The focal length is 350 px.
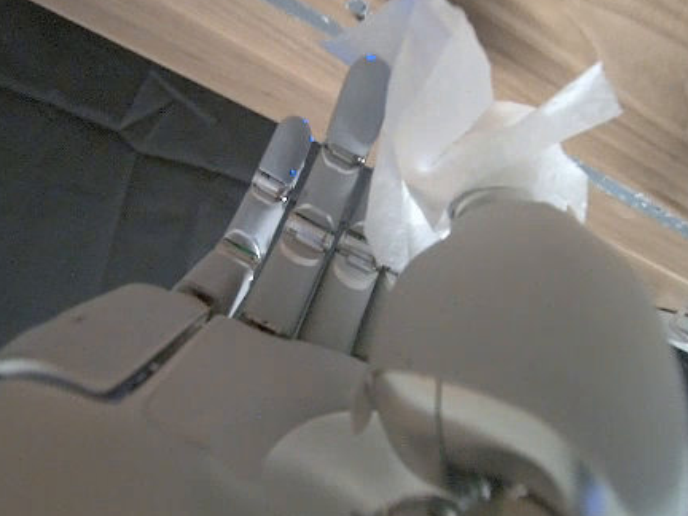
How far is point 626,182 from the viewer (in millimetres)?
256

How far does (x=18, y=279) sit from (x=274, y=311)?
51.8 cm

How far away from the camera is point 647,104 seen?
17.7 centimetres

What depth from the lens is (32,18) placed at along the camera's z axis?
42.1 centimetres

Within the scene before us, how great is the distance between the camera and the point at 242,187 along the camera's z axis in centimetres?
47.8

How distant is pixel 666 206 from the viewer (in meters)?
0.27

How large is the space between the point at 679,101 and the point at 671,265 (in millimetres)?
305

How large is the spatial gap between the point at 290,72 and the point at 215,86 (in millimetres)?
162

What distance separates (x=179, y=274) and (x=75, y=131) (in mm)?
203

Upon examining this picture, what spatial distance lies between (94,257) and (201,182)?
16.2cm

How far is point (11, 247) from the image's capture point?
441mm

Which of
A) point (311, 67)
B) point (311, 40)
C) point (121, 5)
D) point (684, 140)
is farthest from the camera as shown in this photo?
point (121, 5)

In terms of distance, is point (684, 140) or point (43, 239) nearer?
point (684, 140)

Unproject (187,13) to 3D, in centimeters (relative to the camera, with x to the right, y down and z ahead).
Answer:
(-12.2, -17.6, 27.7)

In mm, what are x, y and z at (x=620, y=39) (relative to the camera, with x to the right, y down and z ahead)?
(114, -84, 147)

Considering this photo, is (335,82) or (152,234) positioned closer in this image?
(335,82)

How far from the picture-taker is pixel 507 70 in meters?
0.19

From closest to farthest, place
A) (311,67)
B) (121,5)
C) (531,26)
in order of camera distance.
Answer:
(531,26) → (311,67) → (121,5)

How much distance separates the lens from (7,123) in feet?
1.41

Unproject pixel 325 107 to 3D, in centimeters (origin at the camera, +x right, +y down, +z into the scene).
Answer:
(-1.8, -13.5, 34.6)

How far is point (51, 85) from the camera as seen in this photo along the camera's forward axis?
43.1 cm

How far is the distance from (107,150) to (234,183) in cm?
15.8
